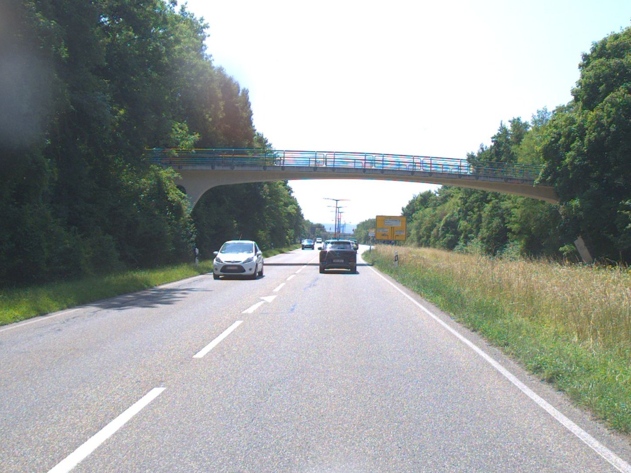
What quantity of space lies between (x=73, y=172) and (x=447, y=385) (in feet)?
88.9

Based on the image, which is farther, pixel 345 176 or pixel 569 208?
pixel 345 176

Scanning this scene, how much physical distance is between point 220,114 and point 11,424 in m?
48.7

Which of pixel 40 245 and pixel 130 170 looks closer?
pixel 40 245

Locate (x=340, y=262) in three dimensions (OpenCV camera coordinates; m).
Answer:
(1.15, 1.13, 32.12)

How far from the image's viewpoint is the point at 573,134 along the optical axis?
4119 centimetres

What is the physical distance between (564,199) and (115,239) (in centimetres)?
2778

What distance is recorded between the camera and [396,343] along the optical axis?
10.5m

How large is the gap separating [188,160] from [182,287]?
23.2 m

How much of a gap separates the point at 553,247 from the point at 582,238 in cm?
489

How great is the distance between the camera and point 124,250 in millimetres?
33788

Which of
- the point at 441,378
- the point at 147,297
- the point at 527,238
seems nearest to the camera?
the point at 441,378

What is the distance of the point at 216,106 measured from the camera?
5232cm

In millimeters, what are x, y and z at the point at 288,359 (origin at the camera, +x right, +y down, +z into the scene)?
(-342, 1519, 9129)

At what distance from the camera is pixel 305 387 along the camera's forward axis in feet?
24.6

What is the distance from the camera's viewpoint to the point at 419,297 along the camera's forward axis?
18942mm

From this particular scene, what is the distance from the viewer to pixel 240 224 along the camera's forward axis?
2446 inches

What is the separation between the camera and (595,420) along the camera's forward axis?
603 cm

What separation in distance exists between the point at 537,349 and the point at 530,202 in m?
50.4

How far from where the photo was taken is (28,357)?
31.2 feet

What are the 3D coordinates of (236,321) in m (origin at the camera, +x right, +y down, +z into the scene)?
(-1.49, 1.53, 13.34)

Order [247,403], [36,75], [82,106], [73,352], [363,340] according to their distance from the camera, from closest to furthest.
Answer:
1. [247,403]
2. [73,352]
3. [363,340]
4. [36,75]
5. [82,106]

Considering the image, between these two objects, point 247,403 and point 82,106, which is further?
point 82,106
